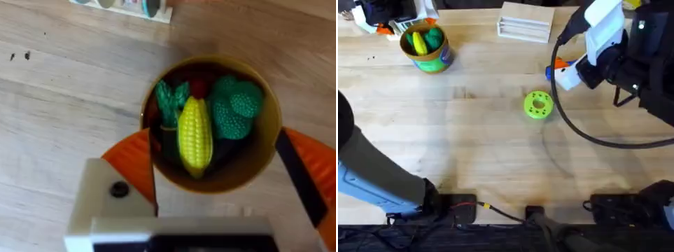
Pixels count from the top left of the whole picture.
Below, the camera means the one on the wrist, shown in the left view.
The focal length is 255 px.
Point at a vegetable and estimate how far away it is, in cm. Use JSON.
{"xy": [194, 135], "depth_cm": 23.6}
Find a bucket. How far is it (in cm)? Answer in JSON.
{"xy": [268, 140], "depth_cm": 26.1}
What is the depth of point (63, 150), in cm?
34.2
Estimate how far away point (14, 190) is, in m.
0.346
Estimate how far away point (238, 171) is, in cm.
27.5
